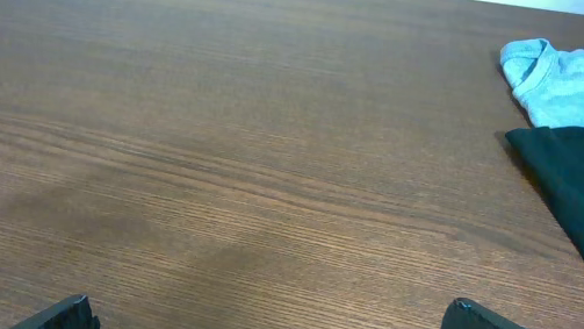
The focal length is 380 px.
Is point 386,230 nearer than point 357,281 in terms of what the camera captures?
No

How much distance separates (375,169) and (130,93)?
0.235 m

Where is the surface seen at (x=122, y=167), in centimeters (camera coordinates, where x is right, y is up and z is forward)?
(-13.2, -0.3, 28.6)

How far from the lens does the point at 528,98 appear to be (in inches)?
15.19

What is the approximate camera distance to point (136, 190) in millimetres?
272

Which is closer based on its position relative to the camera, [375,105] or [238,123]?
[238,123]

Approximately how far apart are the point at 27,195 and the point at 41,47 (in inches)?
8.44

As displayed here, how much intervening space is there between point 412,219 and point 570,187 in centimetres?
12.7

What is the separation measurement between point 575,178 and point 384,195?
6.00 inches

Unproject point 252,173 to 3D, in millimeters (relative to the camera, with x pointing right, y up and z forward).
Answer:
(-31, -7, 293)

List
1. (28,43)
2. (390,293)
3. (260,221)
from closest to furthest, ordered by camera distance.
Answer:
(390,293) < (260,221) < (28,43)

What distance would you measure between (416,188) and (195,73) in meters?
0.238

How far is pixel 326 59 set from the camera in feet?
1.374

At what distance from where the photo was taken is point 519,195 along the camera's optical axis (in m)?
0.304

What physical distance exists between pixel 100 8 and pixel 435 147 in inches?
16.72

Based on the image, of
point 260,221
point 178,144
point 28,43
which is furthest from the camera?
point 28,43

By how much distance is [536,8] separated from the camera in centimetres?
55.9

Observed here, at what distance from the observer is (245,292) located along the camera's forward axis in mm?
226

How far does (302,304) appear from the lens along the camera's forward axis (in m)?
0.225

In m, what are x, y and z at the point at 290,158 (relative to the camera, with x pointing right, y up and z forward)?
(-0.001, 0.005, 0.310)

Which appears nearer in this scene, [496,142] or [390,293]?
[390,293]

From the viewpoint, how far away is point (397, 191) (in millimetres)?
295

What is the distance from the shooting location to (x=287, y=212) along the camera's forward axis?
271 mm
